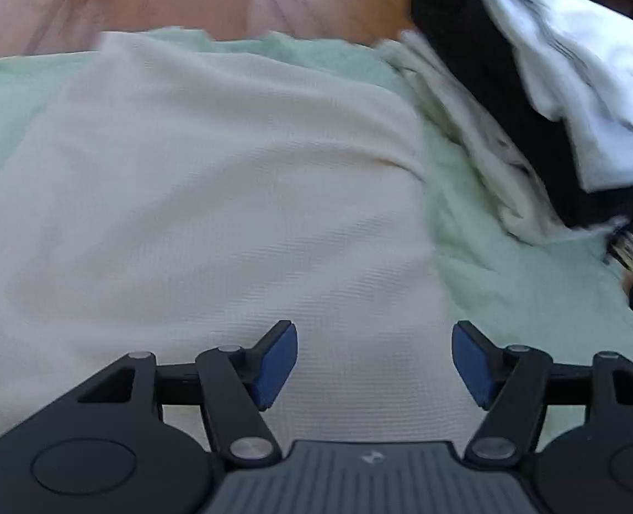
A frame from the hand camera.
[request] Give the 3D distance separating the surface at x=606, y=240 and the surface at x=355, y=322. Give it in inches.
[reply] 13.2 inches
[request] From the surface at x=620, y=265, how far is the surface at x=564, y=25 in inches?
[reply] 10.6 inches
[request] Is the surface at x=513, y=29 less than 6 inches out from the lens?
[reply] no
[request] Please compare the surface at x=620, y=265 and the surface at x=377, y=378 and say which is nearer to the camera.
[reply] the surface at x=377, y=378
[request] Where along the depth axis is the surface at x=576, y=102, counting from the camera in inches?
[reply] 9.7 inches
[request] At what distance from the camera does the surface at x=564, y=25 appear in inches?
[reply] 9.9 inches
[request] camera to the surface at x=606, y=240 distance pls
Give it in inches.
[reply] 14.9 inches
